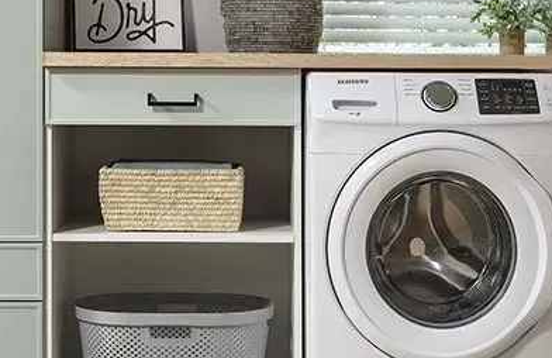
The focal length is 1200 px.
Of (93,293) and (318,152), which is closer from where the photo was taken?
(318,152)

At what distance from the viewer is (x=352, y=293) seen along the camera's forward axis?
106 inches

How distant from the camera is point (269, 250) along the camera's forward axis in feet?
11.1

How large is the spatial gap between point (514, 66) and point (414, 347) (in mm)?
701

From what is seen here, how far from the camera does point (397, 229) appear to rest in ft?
9.00

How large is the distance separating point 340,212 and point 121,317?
2.16 ft

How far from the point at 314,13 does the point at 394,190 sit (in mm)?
583

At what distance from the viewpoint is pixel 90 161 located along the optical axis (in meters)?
3.37

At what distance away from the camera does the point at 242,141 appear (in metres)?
3.38

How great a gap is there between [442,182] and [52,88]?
96cm

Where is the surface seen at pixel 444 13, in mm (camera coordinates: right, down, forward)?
(485, -477, 3424)

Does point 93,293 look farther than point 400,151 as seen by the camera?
Yes

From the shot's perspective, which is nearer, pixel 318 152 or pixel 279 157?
pixel 318 152

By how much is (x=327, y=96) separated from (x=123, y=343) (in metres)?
0.80

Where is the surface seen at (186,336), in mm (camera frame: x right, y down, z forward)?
(-215, 380, 2987)

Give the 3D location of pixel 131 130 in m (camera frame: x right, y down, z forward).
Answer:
(-0.40, -0.14, 3.40)

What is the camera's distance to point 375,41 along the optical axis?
3449 millimetres

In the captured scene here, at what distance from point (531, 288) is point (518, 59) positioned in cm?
54

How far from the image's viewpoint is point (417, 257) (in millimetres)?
2746

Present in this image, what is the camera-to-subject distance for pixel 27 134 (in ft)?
9.65

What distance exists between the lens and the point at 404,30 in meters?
3.44
